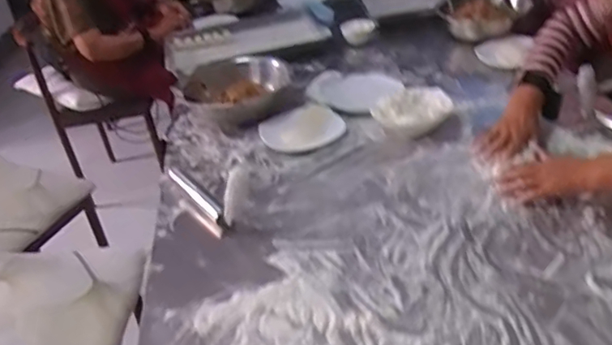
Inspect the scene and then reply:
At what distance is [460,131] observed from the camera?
3.943 ft

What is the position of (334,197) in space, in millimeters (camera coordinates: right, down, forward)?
(53, 47, 1074)

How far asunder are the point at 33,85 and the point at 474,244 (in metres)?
1.691

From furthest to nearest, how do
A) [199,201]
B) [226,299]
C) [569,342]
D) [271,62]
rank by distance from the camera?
[271,62] > [199,201] > [226,299] > [569,342]

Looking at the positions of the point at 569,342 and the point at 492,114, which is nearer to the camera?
the point at 569,342

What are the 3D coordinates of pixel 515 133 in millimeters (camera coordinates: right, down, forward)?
(403, -75, 1100)

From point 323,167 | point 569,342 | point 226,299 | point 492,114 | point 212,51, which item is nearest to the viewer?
point 569,342

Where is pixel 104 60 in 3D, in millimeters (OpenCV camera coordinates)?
(-625, -348, 1846)

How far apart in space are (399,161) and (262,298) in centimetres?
42.2

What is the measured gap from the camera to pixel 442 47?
1627 millimetres

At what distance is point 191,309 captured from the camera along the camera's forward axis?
0.881 m

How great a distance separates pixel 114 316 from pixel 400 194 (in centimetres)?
57.1

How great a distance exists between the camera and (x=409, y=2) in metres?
1.870

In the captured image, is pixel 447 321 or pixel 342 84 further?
pixel 342 84

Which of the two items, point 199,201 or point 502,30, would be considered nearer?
point 199,201

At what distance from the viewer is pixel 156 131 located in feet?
6.917

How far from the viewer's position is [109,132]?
6.724 ft

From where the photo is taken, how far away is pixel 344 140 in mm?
1236

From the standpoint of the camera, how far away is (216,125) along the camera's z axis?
4.370 ft

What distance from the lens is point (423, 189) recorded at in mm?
1064

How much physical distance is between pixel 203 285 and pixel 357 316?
255 mm

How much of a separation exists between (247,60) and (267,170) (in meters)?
0.436

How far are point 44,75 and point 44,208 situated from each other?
2.470ft
